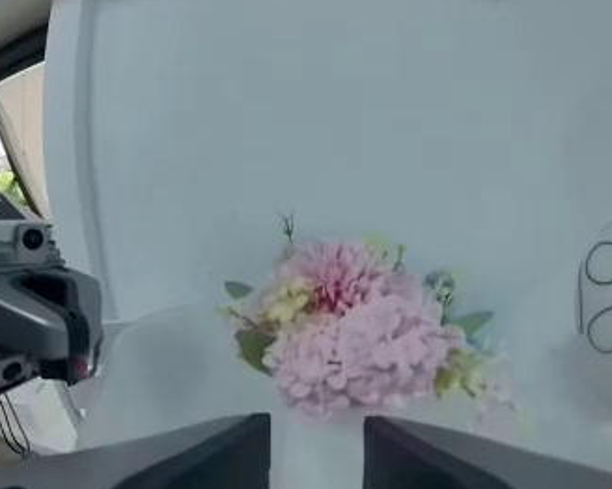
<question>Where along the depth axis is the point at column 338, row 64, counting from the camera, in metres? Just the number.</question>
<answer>0.511</answer>
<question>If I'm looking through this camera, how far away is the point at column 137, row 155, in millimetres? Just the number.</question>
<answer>561</answer>
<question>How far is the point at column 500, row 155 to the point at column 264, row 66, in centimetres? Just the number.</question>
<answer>50.6</answer>
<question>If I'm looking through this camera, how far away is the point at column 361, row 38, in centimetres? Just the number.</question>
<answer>49.7</answer>
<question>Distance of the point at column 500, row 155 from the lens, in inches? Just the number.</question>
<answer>20.2</answer>
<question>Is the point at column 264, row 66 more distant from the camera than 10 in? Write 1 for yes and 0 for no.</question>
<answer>1</answer>
